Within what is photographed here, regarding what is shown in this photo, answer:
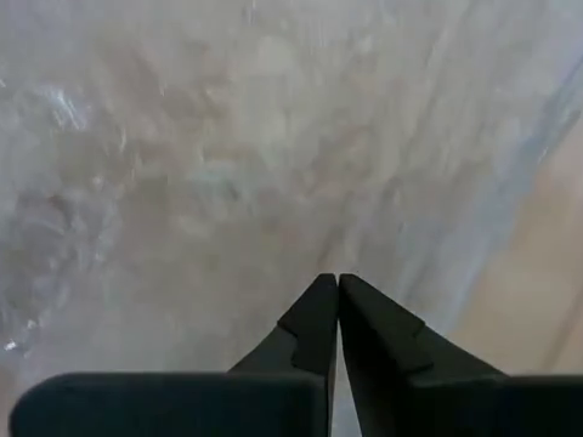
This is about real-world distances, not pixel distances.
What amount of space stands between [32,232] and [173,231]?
1.35 inches

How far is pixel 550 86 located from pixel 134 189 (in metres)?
0.157

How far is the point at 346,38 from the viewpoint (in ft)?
0.391

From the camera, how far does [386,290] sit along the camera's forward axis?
0.465ft

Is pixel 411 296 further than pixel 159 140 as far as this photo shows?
Yes

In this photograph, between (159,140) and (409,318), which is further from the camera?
(159,140)

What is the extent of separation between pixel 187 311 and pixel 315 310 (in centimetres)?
5.3

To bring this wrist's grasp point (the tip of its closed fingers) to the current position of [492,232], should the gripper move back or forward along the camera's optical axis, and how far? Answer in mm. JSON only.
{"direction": "forward", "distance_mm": 48}

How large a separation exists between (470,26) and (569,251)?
0.370 feet

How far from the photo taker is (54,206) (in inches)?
3.99

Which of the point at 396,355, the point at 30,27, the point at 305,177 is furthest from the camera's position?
the point at 305,177

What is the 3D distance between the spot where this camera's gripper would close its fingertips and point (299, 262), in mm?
22

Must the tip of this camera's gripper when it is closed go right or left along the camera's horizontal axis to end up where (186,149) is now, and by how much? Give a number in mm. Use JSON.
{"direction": "left", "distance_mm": 42}

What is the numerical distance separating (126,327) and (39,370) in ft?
0.081

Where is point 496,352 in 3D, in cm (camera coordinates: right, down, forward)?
(8.9, 5.8, 16.7)

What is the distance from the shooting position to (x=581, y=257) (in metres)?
0.179

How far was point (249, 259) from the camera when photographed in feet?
0.399

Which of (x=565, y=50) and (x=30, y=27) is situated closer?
(x=30, y=27)

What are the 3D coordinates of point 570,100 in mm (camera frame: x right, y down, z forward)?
(113, -48, 156)

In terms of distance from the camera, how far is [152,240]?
11.1 cm

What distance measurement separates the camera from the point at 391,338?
0.068 m

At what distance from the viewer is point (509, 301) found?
0.167m

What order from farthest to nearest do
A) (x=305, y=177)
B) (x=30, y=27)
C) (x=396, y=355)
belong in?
(x=305, y=177) > (x=30, y=27) > (x=396, y=355)

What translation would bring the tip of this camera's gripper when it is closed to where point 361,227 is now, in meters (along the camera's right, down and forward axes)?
(0.011, -0.017, 0.024)

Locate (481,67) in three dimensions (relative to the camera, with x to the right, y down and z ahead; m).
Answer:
(0.068, -0.054, 0.138)

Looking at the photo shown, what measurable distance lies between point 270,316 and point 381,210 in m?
0.052

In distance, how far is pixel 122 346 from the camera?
11.4cm
